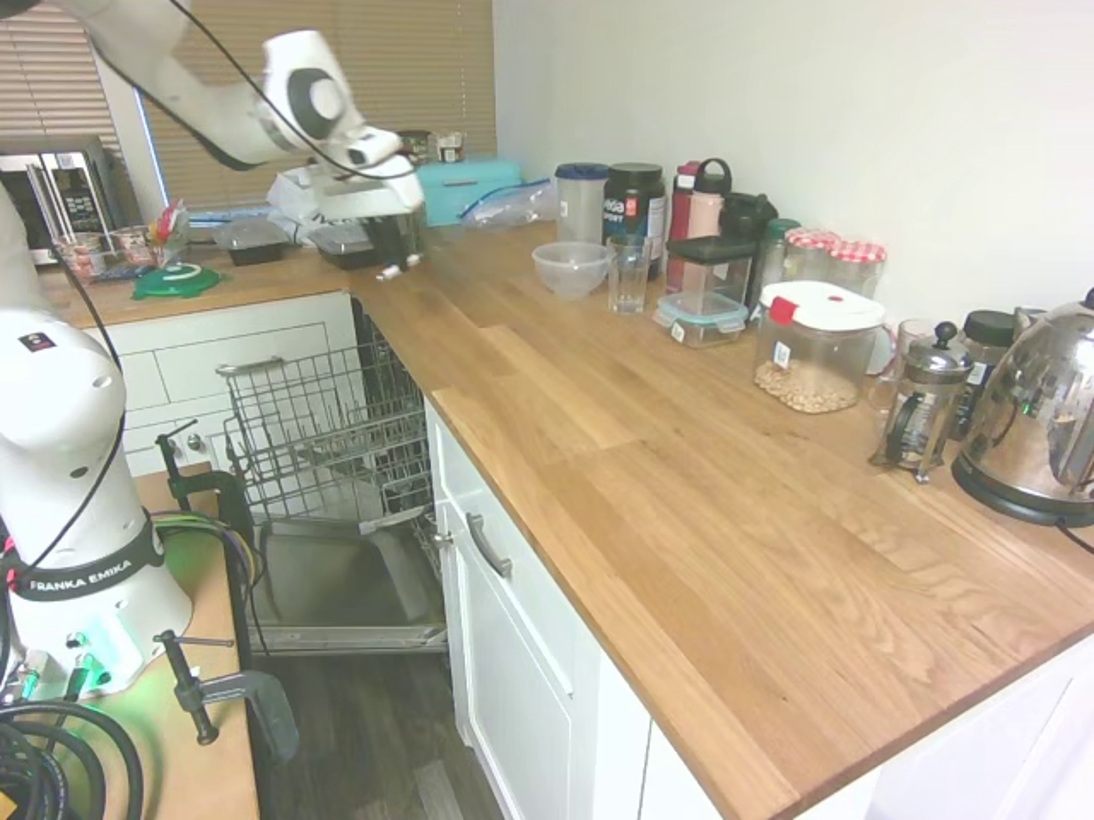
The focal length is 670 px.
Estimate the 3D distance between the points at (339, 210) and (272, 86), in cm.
24.3
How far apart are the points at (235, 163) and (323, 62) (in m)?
0.179
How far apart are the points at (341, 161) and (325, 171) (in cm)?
4.0
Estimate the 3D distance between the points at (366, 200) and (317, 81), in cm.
18.9
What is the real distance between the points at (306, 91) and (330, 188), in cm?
21.2
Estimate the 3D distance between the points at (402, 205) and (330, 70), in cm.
19.3
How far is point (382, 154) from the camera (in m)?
0.929
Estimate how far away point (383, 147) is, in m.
0.930
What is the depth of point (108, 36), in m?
0.645
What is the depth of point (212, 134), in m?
0.847
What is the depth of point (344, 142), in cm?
93.5
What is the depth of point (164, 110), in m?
0.794
